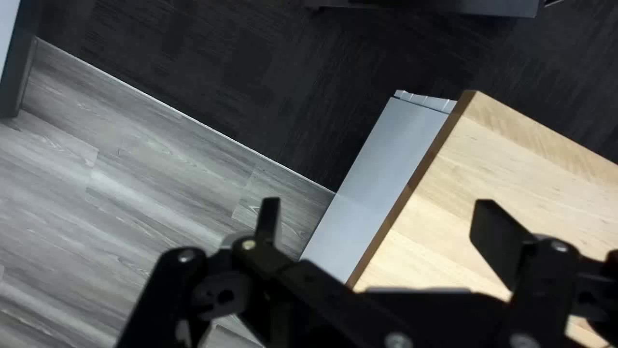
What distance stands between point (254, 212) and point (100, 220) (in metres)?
0.615

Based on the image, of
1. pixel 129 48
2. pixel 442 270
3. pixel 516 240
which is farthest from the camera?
pixel 129 48

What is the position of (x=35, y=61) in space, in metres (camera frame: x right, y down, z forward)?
(-0.969, -0.400, 1.247)

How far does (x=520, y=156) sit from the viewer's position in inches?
12.81

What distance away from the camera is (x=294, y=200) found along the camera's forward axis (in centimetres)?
127.7

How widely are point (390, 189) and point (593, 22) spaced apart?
102.9 cm

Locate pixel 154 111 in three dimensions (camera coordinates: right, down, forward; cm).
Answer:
(-55.2, -22.1, 124.5)

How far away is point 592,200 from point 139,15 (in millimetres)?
1298

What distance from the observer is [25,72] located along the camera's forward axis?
1250 mm

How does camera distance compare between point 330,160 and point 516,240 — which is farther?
point 330,160

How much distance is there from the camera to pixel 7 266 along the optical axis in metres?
1.464

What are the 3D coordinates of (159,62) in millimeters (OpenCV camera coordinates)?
(-514, -380, 1198)

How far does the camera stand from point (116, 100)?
1.251m

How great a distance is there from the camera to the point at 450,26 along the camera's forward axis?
1.092m

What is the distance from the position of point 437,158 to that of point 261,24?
3.186 ft

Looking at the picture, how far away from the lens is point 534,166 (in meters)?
0.326

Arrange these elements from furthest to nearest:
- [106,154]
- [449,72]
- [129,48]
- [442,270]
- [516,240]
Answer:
[106,154], [129,48], [449,72], [442,270], [516,240]

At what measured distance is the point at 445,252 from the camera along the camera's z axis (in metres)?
0.355

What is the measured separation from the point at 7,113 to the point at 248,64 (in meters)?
0.890

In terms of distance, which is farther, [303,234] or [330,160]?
[303,234]

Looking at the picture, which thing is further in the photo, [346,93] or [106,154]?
[106,154]

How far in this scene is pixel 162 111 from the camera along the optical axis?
1.241 metres

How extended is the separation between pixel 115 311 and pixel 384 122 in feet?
4.439
